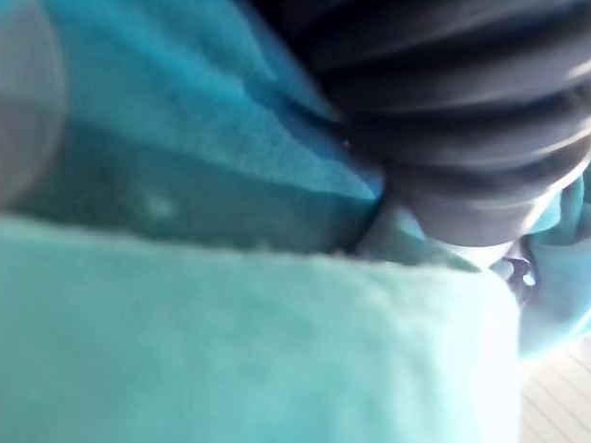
The 3D distance between the spot at (x=461, y=373) and the spot at (x=136, y=92) comes to 4.7 inches.
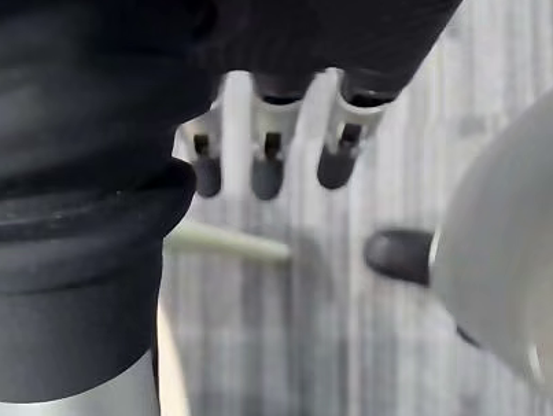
The 3D distance between the spot at (x=528, y=67) and the spot at (x=281, y=330) comes to 19.2 inches.
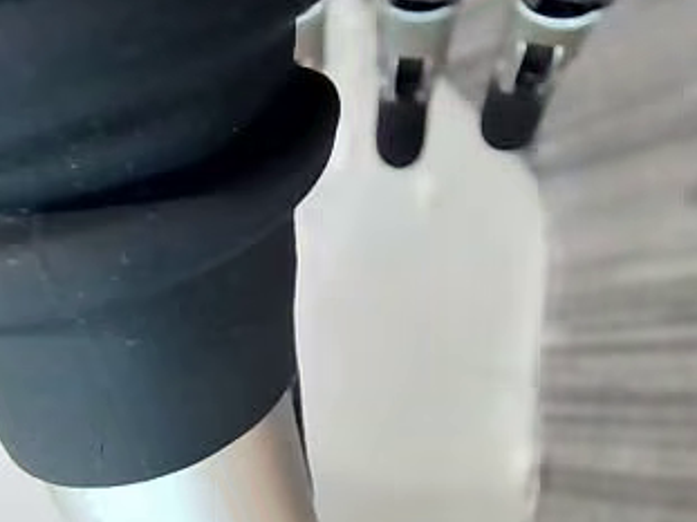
The 3D distance between the spot at (x=561, y=431) and the spot at (x=646, y=491) comes to 4.8 inches.
